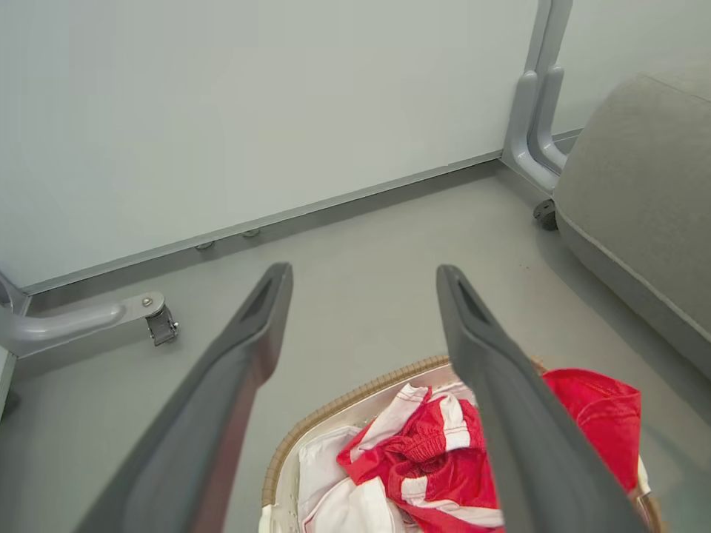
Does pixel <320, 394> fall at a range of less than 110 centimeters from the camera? Yes
